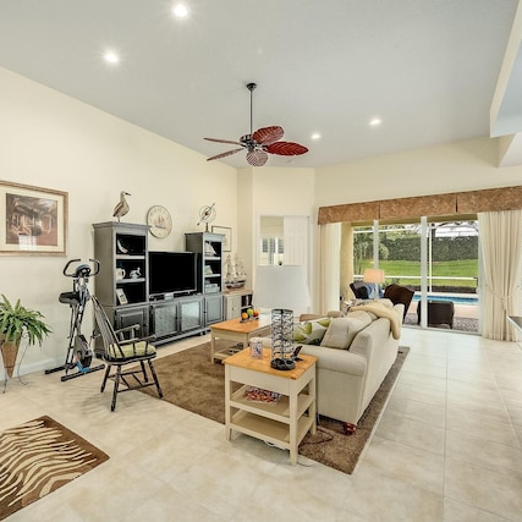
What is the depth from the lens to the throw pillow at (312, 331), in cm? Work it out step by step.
Opposite edges: (293, 329), (327, 329)
Physical span across the line of sight ~ 29.5 cm
Apparent span = 327 - 293 = 34 px
Focal length ~ 310 px
Depth = focal length * physical span / apparent span = 310 * 29.5 / 34 = 269.0 cm
